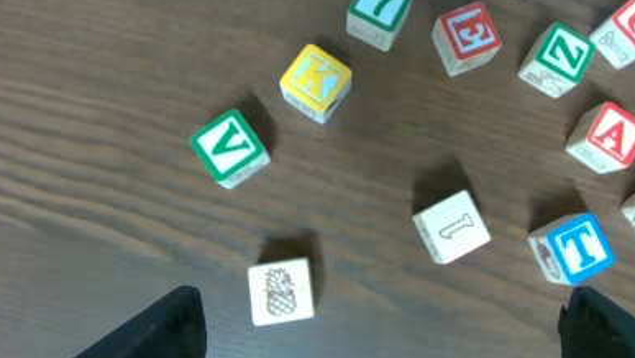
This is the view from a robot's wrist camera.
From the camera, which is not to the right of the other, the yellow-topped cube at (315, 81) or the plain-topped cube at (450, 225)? the yellow-topped cube
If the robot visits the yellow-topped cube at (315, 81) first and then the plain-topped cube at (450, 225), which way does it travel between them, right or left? right
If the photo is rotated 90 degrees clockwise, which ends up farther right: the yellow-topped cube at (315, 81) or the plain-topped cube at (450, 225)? the yellow-topped cube
